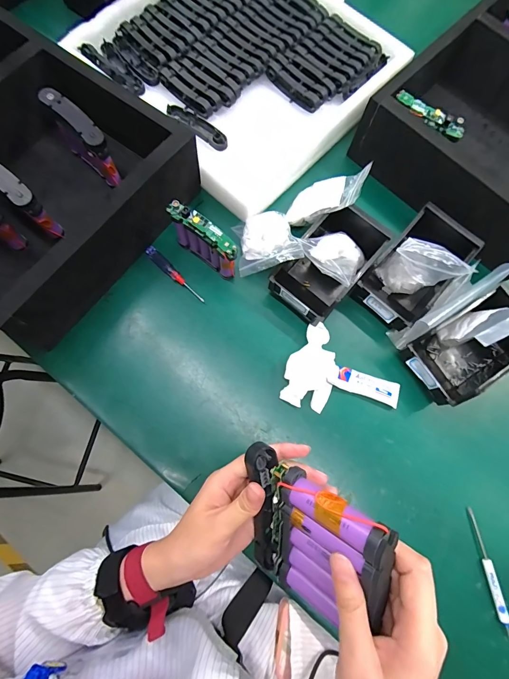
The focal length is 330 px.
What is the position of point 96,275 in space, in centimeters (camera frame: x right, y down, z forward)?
(-22.0, -8.9, 46.0)

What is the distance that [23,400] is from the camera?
117.7 centimetres

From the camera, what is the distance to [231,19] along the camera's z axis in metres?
0.624

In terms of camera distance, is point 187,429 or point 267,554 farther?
point 187,429

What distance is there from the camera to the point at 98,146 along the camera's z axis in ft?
1.500

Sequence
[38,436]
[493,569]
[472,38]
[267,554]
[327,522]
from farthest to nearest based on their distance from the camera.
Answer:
[38,436], [472,38], [493,569], [267,554], [327,522]

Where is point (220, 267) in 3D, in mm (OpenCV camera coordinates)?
(-54, -115, 525)

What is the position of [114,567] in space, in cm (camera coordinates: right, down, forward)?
(-12.9, 21.0, 30.5)

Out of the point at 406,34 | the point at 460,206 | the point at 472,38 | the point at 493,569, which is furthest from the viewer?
the point at 406,34

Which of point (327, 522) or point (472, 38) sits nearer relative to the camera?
point (327, 522)

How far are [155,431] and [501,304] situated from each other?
1.741 feet

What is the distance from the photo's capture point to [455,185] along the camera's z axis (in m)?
0.515

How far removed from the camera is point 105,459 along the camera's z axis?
130.4 cm

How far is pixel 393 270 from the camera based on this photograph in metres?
0.520

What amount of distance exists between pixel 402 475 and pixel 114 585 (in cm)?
38.9

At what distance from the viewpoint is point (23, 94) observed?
1.640 ft

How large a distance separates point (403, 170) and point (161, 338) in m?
0.491

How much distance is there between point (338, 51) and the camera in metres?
0.625

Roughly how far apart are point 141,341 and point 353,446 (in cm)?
35.3

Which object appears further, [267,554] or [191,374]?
[191,374]

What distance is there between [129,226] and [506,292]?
55.4cm

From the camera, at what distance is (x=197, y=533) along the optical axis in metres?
0.276

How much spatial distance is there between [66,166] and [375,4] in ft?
2.961
